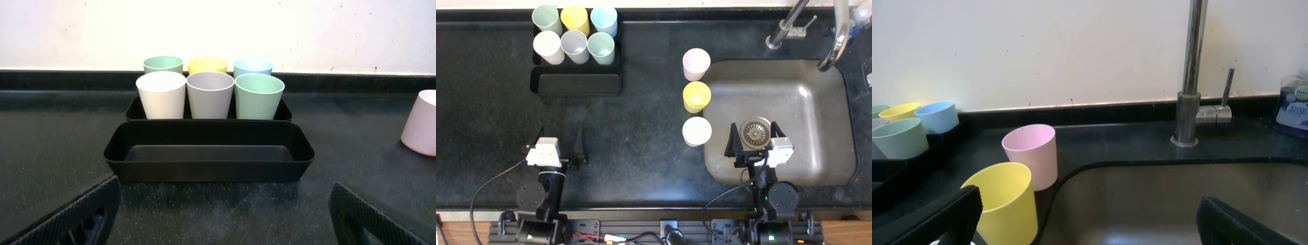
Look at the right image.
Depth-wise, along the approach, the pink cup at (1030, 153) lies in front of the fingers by 0.17 m.
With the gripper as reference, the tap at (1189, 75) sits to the right.
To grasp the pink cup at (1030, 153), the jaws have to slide left.
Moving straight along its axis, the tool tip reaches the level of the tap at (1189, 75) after 0.29 m.
